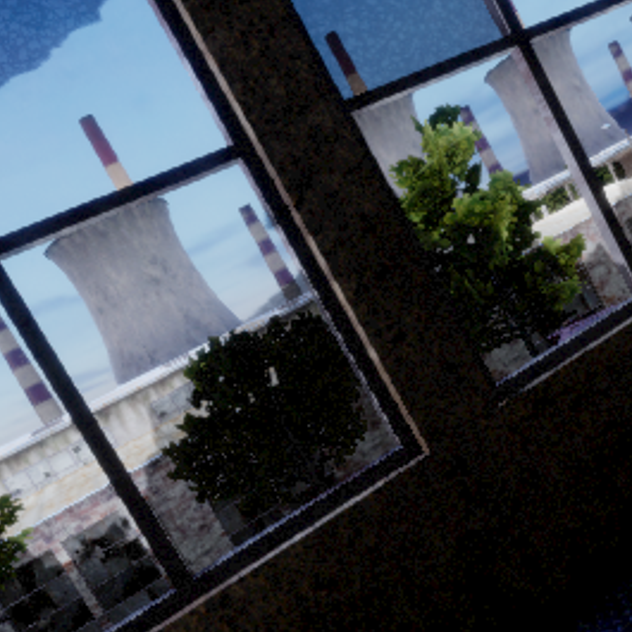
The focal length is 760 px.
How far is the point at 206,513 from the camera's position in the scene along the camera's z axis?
2353 cm

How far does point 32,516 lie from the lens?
78.9 feet

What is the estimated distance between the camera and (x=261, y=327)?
47.4 meters

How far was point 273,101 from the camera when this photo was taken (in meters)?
2.92

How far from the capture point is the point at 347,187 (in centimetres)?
293

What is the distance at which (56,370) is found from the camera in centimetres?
270

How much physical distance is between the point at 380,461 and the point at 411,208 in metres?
18.7

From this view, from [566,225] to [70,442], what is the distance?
2931 centimetres

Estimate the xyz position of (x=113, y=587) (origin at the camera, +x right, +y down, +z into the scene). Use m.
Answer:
(-8.14, 11.56, 34.28)

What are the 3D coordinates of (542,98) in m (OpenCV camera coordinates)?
(1.01, -0.96, 3.28)

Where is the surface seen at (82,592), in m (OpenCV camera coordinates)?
(-6.16, 7.69, 22.58)

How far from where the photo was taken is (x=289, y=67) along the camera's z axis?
2953 millimetres

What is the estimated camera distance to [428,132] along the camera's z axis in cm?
2058

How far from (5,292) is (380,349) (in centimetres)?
123

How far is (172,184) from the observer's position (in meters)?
2.87
